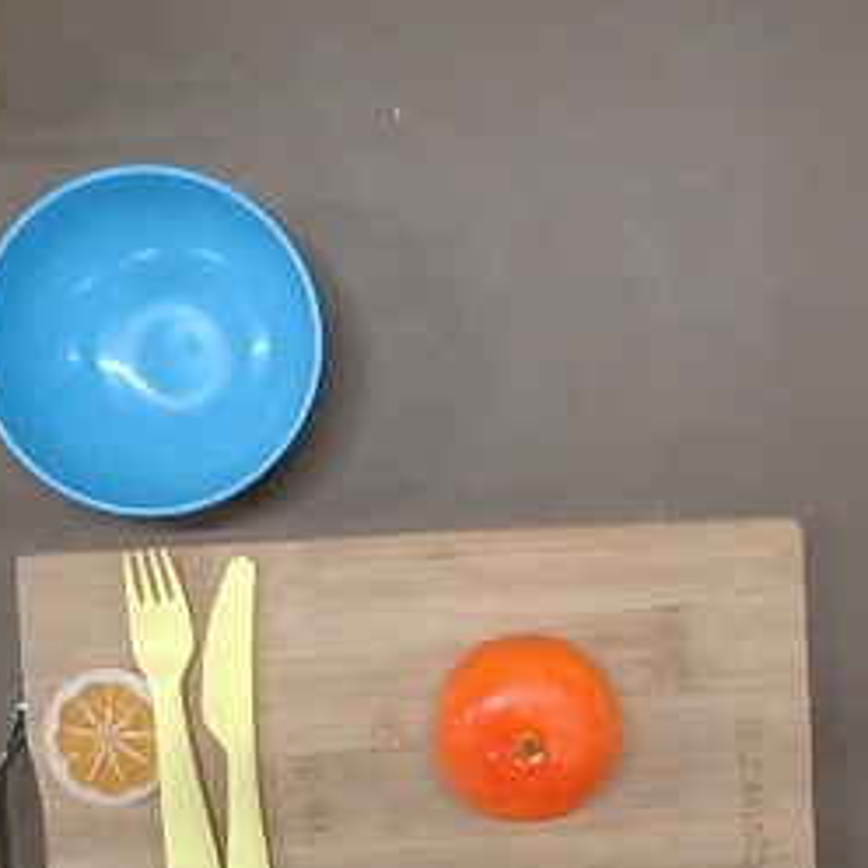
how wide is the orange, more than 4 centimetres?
yes
